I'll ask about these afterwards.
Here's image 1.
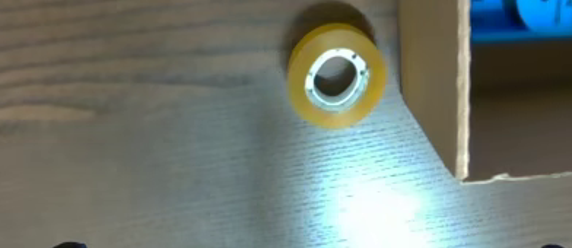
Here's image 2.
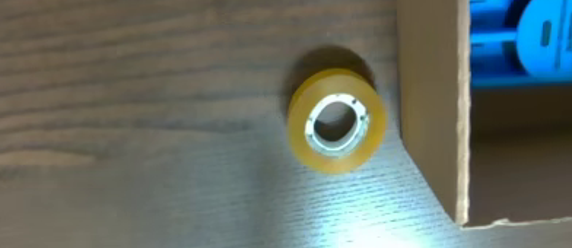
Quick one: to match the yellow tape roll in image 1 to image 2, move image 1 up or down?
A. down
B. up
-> A
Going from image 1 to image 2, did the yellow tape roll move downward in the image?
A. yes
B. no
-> A
